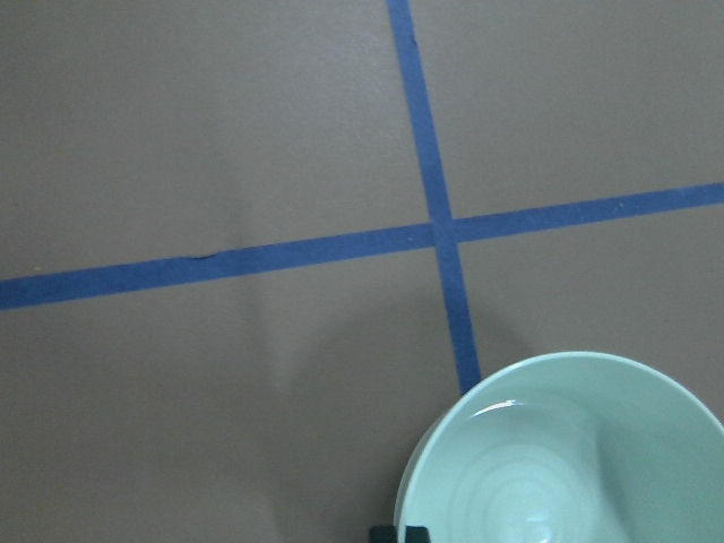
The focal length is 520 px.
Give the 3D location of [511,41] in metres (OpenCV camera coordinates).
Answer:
(0.066, -0.103, 0.232)

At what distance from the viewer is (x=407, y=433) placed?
20.3cm

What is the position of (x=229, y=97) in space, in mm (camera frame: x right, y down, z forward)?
(-51, -67, 200)

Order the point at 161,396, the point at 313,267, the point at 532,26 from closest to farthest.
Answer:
the point at 161,396, the point at 313,267, the point at 532,26

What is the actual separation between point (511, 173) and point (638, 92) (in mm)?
80

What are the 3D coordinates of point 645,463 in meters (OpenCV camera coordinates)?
(0.111, 0.074, 0.205)

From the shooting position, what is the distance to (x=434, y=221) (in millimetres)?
215

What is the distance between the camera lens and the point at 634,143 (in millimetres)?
241

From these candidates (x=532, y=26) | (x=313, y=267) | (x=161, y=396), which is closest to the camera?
(x=161, y=396)

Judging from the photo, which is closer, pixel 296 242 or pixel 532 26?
pixel 296 242

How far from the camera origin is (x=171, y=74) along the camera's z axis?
0.643ft

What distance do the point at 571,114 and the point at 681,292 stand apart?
3.73 inches

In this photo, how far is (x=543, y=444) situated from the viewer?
214mm

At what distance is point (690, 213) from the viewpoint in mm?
244

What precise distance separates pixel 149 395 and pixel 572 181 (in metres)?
0.192

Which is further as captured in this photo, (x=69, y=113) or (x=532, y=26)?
(x=532, y=26)

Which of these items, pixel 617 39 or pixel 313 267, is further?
pixel 617 39

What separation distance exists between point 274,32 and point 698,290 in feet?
0.714

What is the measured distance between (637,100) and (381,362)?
6.76 inches

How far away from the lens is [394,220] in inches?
8.28

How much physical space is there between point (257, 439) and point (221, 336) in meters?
0.039

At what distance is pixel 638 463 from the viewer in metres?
0.207

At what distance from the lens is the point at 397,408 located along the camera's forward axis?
0.202 meters
